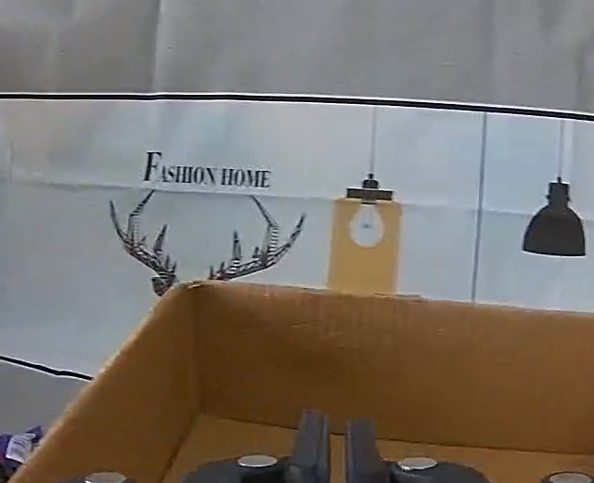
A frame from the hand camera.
I want to know how far the spot at pixel (x=510, y=464) is from the camera. (in centimeters)

About 40.0 centimeters

Distance from camera: which is greater, the spot at pixel (x=377, y=146) or the spot at pixel (x=68, y=413)?

The spot at pixel (x=377, y=146)

Given 33 centimeters, is the spot at pixel (x=531, y=150) nearer the camera than that?

Nope

which of the spot at pixel (x=561, y=427) and the spot at pixel (x=570, y=256) does the camera see from farther away

The spot at pixel (x=570, y=256)

If I'm looking through this camera, how far away is the spot at pixel (x=398, y=453)? (in centimeters)

About 41.8 centimeters

